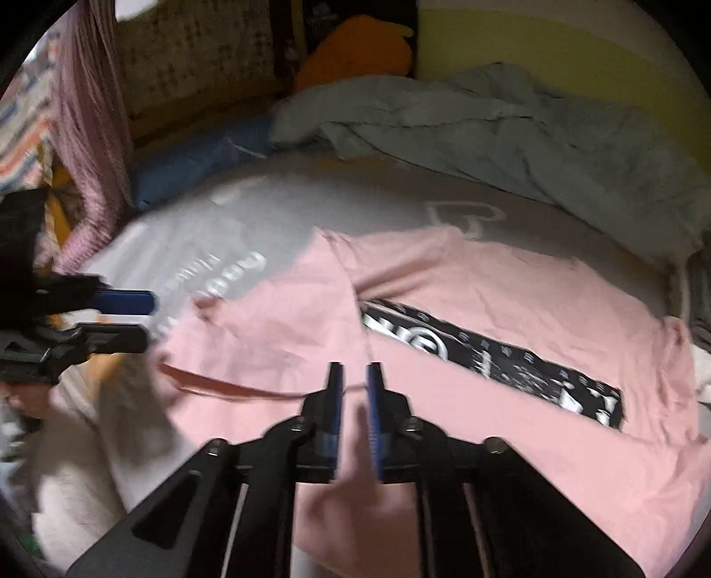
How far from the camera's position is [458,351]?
0.186 metres

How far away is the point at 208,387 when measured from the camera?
0.177 meters

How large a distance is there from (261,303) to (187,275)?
0.439ft

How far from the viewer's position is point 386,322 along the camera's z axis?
0.210 m

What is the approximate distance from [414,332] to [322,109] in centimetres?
63.8

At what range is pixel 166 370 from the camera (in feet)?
0.603

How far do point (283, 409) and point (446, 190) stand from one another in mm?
415

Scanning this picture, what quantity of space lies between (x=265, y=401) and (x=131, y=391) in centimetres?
13.4

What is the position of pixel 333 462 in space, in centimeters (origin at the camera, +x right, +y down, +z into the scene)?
(-0.6, 4.9, 7.2)

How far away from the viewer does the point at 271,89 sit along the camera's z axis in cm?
86.9

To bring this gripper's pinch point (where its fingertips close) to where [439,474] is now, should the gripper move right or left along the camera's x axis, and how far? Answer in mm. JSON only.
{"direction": "right", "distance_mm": 21}

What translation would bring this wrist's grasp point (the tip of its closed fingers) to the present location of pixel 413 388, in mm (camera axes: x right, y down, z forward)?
(37, 21, 39)

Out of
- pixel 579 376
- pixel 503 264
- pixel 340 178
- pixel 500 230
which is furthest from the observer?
pixel 340 178

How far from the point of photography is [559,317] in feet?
0.643

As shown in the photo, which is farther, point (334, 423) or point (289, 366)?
point (289, 366)

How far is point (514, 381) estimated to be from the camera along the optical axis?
162 mm

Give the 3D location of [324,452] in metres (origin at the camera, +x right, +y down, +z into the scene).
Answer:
(-0.009, 0.047, 0.075)

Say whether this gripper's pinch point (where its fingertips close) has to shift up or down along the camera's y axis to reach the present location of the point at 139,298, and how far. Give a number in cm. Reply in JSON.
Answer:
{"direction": "up", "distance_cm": 3.8}

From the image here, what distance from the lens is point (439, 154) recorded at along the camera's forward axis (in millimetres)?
489

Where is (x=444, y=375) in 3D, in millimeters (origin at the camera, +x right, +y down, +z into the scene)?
(60, 51, 173)

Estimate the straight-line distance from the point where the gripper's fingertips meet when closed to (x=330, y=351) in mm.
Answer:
64

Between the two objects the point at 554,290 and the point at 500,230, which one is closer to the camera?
the point at 554,290

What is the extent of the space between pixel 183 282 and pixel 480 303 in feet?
1.007

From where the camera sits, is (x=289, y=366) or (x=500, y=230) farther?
(x=500, y=230)

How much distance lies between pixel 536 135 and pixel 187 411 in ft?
2.167

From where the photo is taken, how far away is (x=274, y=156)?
617 mm

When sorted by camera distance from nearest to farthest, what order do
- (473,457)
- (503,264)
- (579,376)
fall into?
(473,457)
(579,376)
(503,264)
